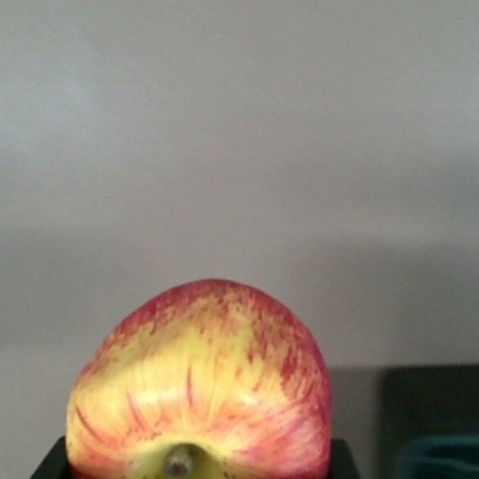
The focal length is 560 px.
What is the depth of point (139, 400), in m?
0.124
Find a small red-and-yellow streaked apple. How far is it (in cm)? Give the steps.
Location: (198, 423)
Endpoints: (67, 432), (329, 432)
Size in pixels = 329 - 67 = 262 px
Real size ≈ 6.3 cm
Distance from the camera = focal length × real size / size in pixels = 560 × 6.3 / 262 = 13.5 cm
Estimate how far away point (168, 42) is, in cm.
31.6
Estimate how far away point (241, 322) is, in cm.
13.7
